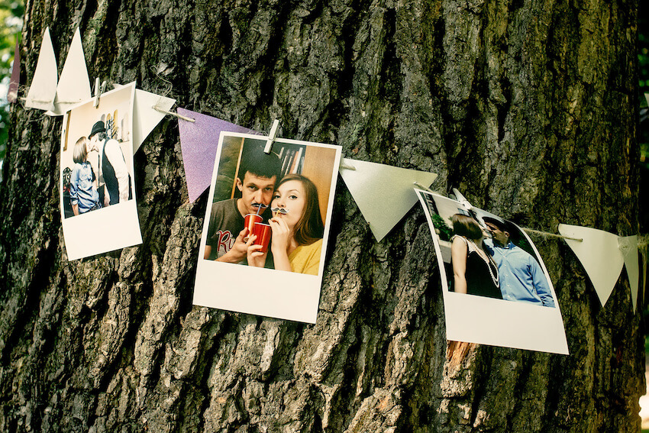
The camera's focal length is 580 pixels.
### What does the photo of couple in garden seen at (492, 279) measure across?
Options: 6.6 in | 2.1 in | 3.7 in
3.7 in

